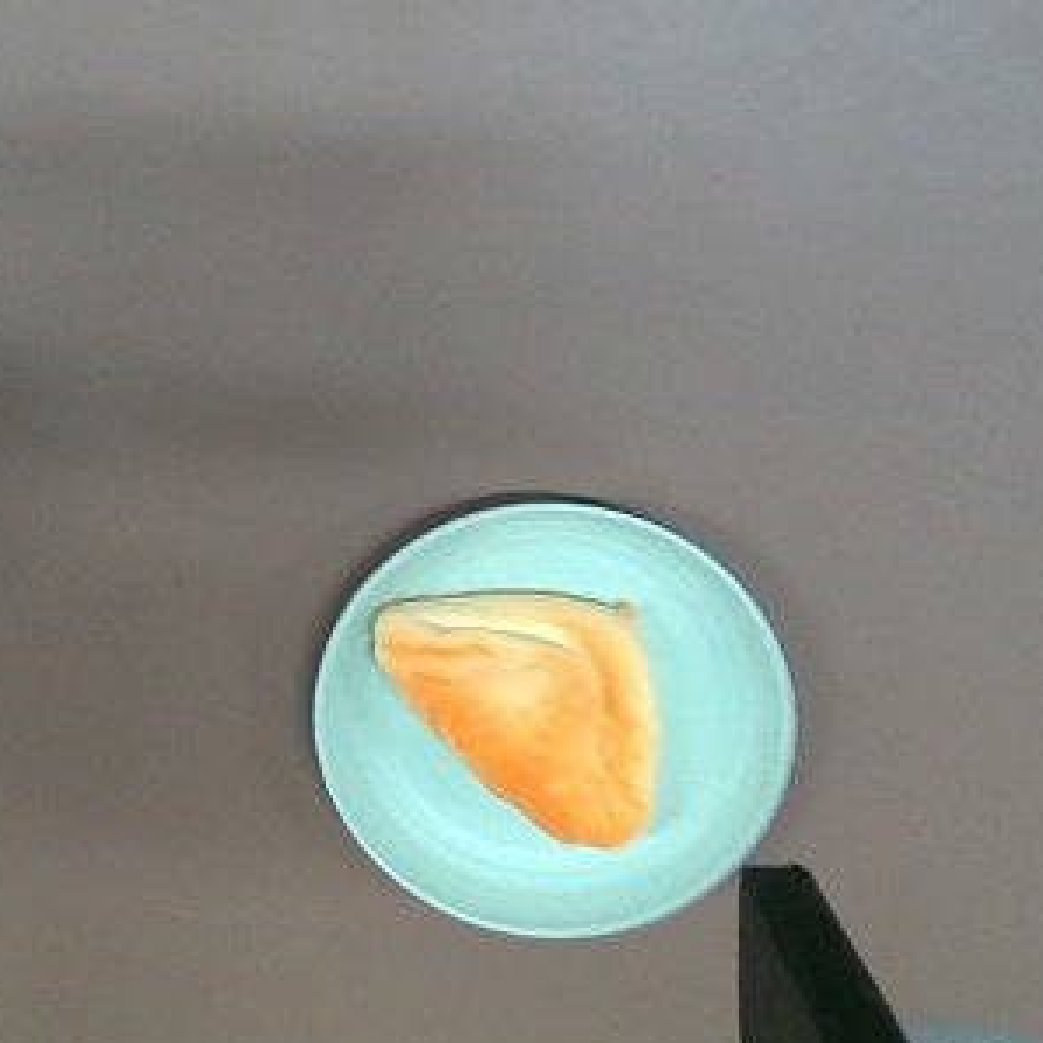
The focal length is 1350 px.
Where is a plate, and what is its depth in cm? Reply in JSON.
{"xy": [411, 803], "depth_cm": 58.9}
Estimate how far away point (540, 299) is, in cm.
54.6
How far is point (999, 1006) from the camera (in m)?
0.608
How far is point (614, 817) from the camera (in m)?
0.566
